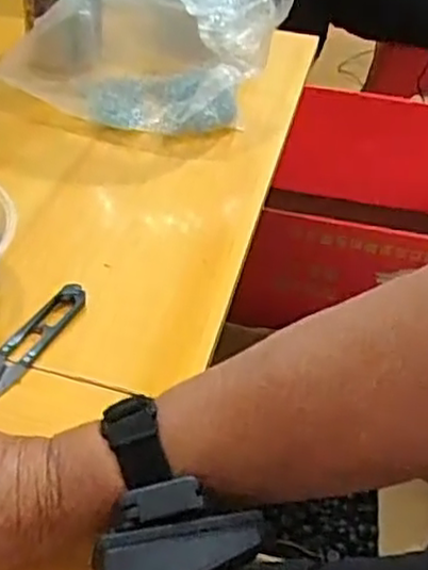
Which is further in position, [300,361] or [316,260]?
[316,260]

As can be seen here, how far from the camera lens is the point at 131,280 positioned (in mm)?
514

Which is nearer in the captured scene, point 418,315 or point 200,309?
point 418,315

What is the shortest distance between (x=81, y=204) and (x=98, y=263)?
7.5cm

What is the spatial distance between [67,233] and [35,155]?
112mm

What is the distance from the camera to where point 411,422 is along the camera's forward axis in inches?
12.16

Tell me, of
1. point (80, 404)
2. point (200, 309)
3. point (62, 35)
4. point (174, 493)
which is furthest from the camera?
point (62, 35)

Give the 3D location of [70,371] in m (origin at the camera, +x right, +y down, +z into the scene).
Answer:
(-0.086, 0.051, 0.440)

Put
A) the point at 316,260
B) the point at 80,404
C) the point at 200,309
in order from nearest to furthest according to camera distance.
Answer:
the point at 80,404, the point at 200,309, the point at 316,260

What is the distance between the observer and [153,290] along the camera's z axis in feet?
1.67

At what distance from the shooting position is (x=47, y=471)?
1.064ft

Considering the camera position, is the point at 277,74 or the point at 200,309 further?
the point at 277,74

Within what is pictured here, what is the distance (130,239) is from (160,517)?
0.28 metres

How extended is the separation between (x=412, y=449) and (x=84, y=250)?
0.29 m

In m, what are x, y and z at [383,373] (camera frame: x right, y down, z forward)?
(0.069, 0.036, 0.306)

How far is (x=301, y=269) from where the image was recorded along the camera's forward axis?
0.87 meters

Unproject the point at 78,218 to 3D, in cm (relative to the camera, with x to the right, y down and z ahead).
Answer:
(-10.3, -5.0, 55.3)

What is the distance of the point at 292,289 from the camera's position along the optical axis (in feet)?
2.89

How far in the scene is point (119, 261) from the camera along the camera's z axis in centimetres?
52.5

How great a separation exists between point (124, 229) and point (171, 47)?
298 mm

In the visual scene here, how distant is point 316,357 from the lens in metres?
0.32

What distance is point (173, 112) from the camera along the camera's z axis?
0.66m

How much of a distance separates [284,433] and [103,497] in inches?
3.22
